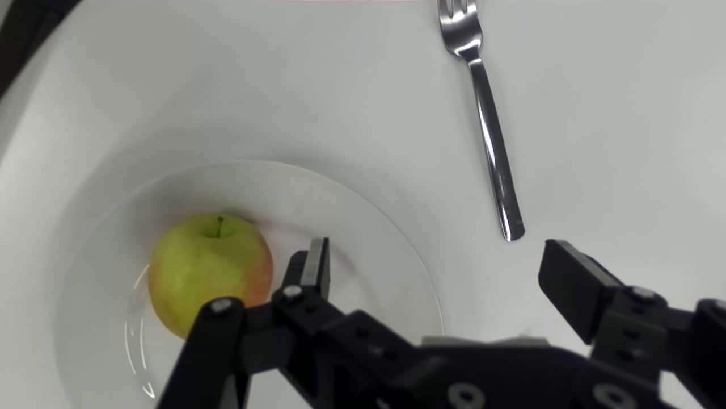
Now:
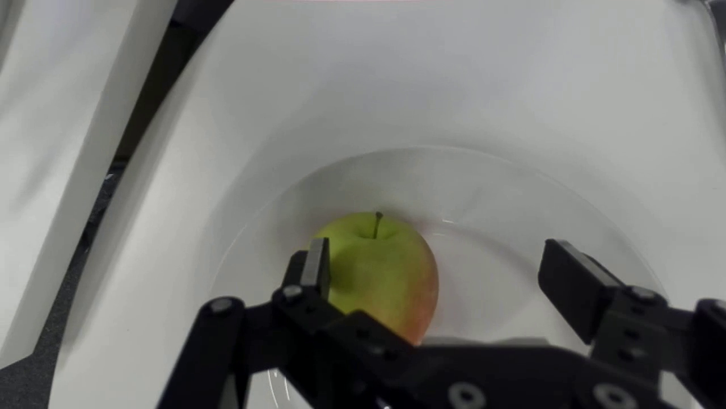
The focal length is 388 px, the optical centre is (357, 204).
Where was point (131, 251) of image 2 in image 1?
out of view
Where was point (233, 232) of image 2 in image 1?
[93, 223]
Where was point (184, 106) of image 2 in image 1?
[34, 100]
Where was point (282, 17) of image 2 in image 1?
[137, 26]
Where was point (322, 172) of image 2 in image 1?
[174, 176]
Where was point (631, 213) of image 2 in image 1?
[422, 215]
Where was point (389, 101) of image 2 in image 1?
[239, 114]
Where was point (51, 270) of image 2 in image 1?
out of view
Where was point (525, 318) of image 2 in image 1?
[344, 294]
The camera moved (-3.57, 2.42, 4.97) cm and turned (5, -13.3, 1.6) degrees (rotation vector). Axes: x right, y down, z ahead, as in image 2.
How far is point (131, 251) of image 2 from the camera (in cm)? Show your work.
In image 1: out of view, so can't triangulate
Depth by eye ≈ 26.7 cm
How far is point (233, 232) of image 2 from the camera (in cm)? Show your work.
In image 1: (93, 223)
Lens distortion: small
Without the rotation = (93, 223) rotated by (-5, 13.3, -1.6) degrees = (208, 259)
Parallax in y = 259 − 232 = 27 px
Pixels from centre = 259 − 204 = 55 px
Depth = (focal length × move down − pixels from centre × move ahead) ÷ parallax = (388 × 2.42 − 55 × 4.97) ÷ 27 = (938.96 − 273.35) ÷ 27 = 665.61 ÷ 27 = 24.7 cm
